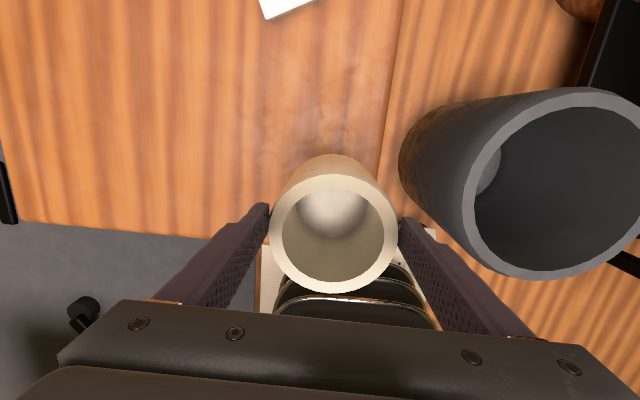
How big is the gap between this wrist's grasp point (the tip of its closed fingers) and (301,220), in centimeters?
8.7

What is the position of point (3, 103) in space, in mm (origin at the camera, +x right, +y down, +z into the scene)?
(-459, -140, 393)

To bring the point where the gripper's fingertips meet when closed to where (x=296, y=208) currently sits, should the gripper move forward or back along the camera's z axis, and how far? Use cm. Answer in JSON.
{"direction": "forward", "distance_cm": 7.7}

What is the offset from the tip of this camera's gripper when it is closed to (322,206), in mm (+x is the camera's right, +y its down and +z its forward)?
(-8, -12, 76)

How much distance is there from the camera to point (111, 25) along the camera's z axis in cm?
36.0

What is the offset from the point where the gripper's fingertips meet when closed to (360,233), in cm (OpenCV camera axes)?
(2.9, 1.5, 6.2)

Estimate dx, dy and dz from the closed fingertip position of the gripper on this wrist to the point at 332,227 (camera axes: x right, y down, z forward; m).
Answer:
(0.003, 0.011, 0.082)

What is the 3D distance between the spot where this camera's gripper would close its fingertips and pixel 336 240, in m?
0.080

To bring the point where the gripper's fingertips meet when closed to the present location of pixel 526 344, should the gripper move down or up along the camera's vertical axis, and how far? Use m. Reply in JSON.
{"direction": "down", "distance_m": 0.020}

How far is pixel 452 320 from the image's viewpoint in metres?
0.117

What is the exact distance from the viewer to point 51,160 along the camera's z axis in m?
0.414

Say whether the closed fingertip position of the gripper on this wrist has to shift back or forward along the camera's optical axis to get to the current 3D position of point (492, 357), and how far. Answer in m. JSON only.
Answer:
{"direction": "back", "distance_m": 0.140}

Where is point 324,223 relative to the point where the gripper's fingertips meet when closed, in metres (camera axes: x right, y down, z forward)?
(-0.006, 0.006, 0.081)

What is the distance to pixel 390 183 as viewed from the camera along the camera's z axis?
87.6 cm

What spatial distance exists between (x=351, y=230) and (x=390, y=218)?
99 millimetres

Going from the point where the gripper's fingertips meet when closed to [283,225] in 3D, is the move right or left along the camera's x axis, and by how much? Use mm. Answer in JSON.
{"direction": "left", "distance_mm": 38}

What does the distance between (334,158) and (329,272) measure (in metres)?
0.100

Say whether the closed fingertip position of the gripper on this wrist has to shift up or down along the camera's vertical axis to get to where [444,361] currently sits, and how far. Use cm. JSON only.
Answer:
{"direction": "down", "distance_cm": 2.0}

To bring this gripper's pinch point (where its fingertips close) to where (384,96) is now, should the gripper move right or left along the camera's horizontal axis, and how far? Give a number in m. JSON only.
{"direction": "right", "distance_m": 0.078}
